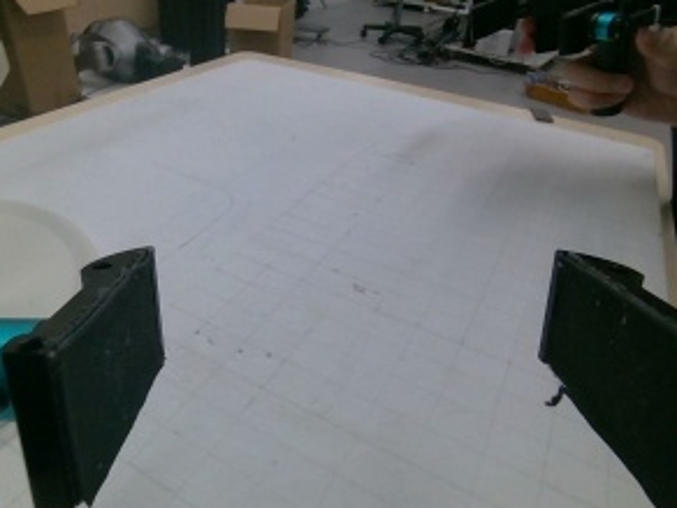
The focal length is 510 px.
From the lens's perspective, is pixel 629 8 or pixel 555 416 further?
pixel 629 8

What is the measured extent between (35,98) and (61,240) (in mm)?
2127

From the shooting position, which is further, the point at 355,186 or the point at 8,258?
the point at 355,186

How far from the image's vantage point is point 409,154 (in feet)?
1.516

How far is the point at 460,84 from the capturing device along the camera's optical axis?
116.98 inches

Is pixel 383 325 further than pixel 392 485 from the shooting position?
Yes

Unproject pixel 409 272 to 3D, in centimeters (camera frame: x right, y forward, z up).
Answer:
(4.2, 31.3, -1.1)

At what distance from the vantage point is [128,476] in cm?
18.6

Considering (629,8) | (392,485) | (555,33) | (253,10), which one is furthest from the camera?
(253,10)

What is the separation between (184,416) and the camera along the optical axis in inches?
8.29

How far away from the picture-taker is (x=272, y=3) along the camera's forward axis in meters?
2.721

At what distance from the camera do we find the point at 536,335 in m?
0.278

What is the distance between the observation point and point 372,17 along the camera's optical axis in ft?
14.630

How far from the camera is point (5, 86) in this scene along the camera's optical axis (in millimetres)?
1964

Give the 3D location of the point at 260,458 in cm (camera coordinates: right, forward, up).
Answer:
(-3.1, 19.9, -8.2)

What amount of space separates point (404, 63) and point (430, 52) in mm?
297

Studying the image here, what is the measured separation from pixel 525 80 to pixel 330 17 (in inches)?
75.92

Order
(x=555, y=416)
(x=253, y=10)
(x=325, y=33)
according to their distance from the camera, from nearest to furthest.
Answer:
(x=555, y=416), (x=253, y=10), (x=325, y=33)

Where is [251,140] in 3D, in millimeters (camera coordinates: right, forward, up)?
(-80, 455, 104)

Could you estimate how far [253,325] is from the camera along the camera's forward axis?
0.260m

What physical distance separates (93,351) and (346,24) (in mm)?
4481

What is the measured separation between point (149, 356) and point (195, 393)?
0.463 ft

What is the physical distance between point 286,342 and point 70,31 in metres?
3.001
